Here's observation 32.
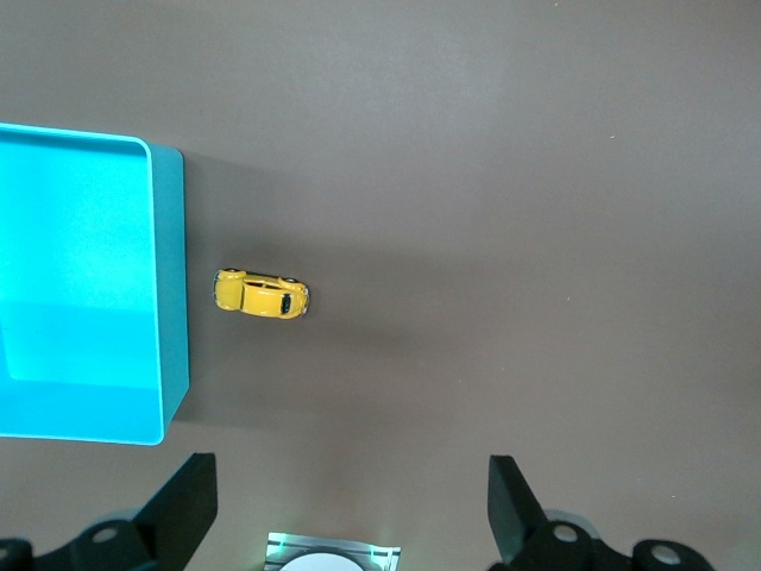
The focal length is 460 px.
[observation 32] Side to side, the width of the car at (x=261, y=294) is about 47 mm.
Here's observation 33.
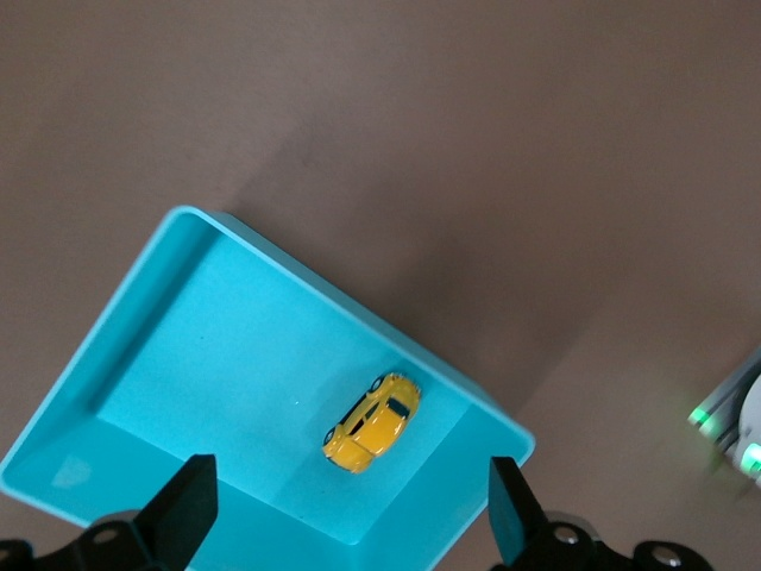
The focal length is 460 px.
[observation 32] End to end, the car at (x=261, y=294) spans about 109 mm.
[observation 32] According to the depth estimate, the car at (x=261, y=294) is 523 mm from the camera.
